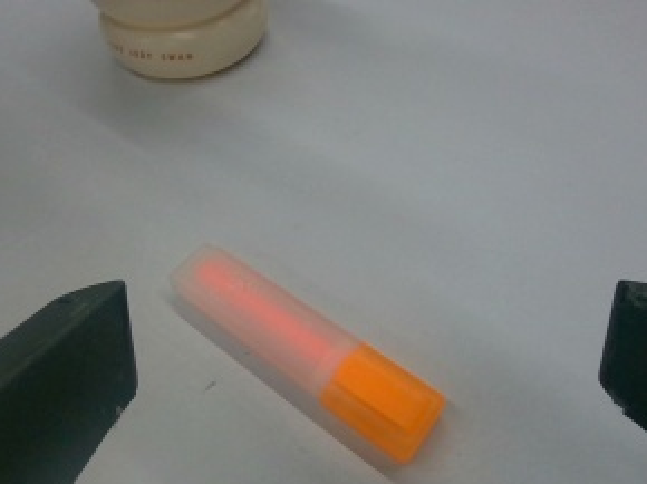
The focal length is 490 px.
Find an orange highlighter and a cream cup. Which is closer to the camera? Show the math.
Orange highlighter: at (306, 346), depth ≈ 17.1 cm
Cream cup: at (181, 32), depth ≈ 26.4 cm
Depths: 17.1 < 26.4
Answer: orange highlighter
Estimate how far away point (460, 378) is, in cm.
17.9
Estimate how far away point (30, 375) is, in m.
0.06
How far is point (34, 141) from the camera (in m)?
0.27
